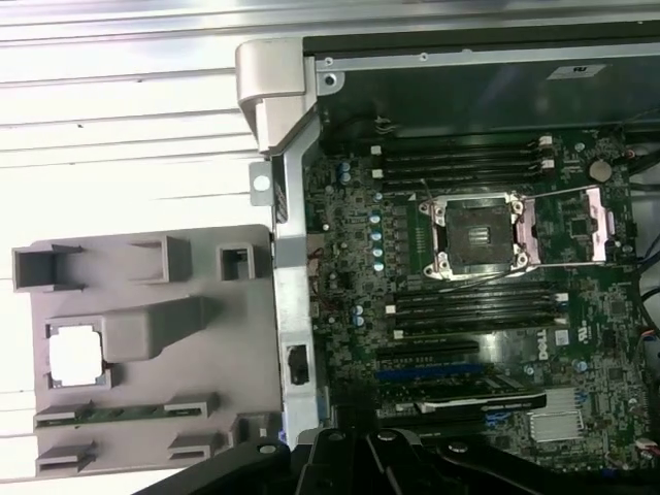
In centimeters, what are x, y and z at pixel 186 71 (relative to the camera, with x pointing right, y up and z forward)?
(-13.5, 16.9, 37.9)

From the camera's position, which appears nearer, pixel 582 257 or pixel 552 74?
pixel 552 74

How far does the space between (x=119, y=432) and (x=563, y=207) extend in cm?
44.5

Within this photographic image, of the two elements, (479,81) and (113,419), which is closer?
(479,81)

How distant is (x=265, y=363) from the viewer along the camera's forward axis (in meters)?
0.36

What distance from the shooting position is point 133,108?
377 mm

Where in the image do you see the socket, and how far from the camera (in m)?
(476,235), 0.357 m

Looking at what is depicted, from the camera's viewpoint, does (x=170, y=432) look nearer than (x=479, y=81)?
No

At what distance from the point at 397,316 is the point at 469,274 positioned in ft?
0.24

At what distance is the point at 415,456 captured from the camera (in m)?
0.10

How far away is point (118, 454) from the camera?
1.178 feet

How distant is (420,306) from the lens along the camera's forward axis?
0.35m

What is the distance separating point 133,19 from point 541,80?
0.36 meters

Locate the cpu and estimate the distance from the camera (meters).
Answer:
[75,354], 0.346 meters

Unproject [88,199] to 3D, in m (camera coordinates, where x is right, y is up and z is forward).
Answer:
(-0.222, 0.049, 0.372)

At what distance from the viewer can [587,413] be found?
1.174ft

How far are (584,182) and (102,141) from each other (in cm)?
44.3

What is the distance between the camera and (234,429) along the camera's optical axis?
1.095 feet

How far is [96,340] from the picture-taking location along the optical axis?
0.35 meters

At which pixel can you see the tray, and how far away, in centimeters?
[104,299], 36.3 centimeters
